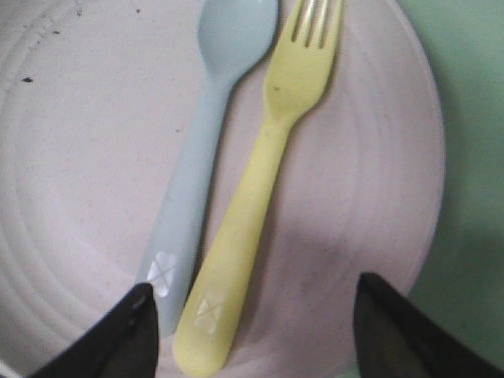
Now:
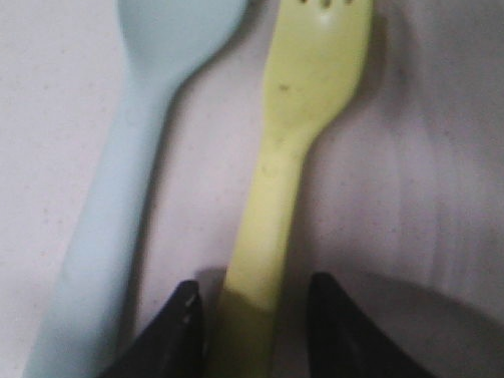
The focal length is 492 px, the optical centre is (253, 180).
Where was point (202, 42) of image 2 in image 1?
[251, 56]
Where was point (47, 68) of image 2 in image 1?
[149, 71]
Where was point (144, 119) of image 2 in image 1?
[212, 102]
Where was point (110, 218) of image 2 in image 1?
[188, 163]
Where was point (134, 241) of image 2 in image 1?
[202, 178]
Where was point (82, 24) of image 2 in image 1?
[173, 44]
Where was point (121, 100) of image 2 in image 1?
[197, 91]
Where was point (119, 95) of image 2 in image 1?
[195, 88]
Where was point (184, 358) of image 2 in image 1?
on the gripper
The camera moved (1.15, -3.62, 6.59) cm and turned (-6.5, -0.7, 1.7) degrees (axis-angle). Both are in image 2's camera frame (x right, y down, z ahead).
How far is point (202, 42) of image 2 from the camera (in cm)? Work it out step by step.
In image 1: (251, 56)
Lens distortion: small
Without the rotation = (251, 56) rotated by (6.5, 0.7, -1.7) degrees = (252, -5)
Shift in x = 252 - 202 = 50 px
Pixels from centre = 252 - 253 = -1 px
Depth = (focal length * move right - pixels from centre * move ahead) / shift = (492 * 1.15 - (-1) * 6.59) / 50 = (565.8 - (-6.59)) / 50 = 572.39 / 50 = 11.4 cm
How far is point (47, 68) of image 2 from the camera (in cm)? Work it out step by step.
In image 1: (149, 71)
Lens distortion: small
Without the rotation = (149, 71) rotated by (6.5, 0.7, -1.7) degrees = (148, 14)
Shift in x = 148 - 47 = 101 px
Pixels from centre = 148 - 253 = -105 px
Depth = (focal length * move right - pixels from centre * move ahead) / shift = (492 * 1.15 - (-105) * 6.59) / 101 = (565.8 - (-691.95)) / 101 = 1257.75 / 101 = 12.5 cm
